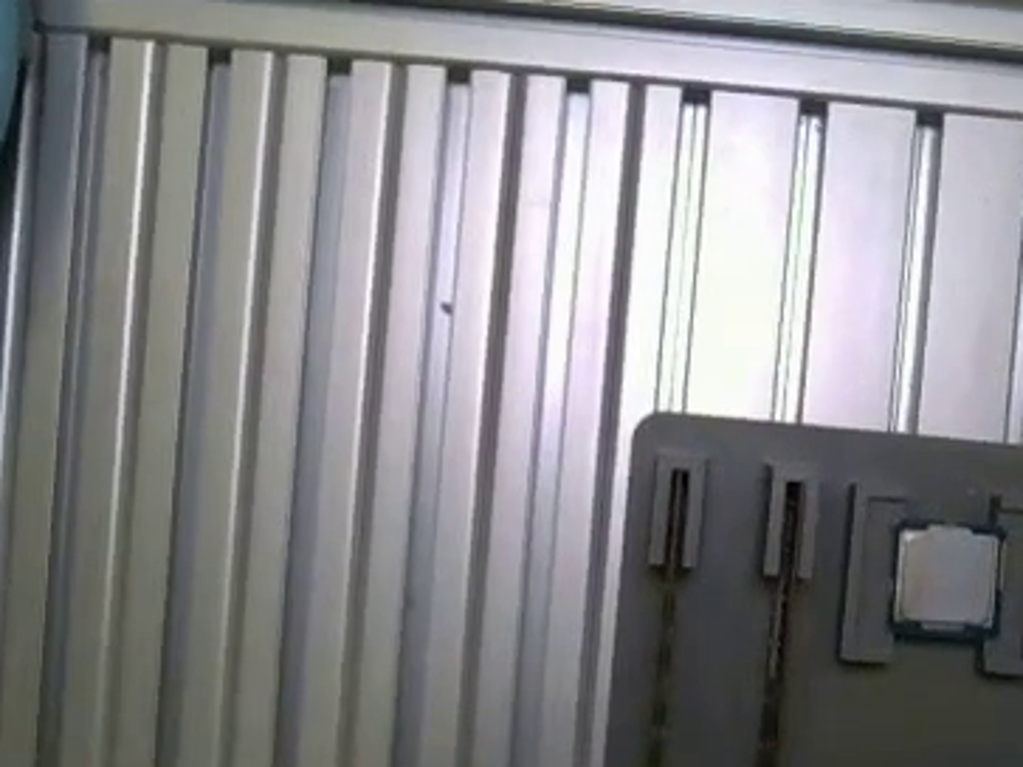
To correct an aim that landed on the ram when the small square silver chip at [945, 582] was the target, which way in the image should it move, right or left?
Right.

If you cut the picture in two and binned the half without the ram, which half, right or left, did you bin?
Left.

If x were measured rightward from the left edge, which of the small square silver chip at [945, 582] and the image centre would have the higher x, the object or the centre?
The object.

